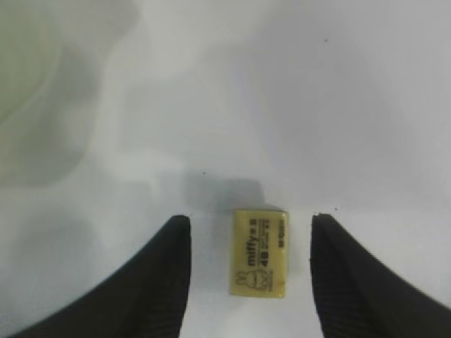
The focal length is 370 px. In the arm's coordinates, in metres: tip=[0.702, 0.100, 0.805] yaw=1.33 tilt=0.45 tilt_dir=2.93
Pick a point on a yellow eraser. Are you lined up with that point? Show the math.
Yellow eraser: pixel (261, 262)
Where the gripper would land: (251, 230)
Gap right in the picture ≈ 0.003 m
Gap up in the picture ≈ -0.013 m
Picture right, in the arm's axes = (cos(yaw), sin(yaw)) = (cos(1.33), sin(1.33)) = (0.238, 0.971)
Picture up, in the arm's axes = (-sin(yaw), cos(yaw)) = (-0.971, 0.238)
Move = gap right · picture right + gap up · picture up = 0.003 · (0.238, 0.971) + (-0.013) · (-0.971, 0.238) = (0.013, 0.000) m
Target = tip + move = (0.702, 0.100) + (0.013, 0.000) = (0.715, 0.100) m
Length of the move = √(0.013² + 0.000²) = 0.013 m
Lined up (within 0.02 m)? 0.013 < 0.02, so yes
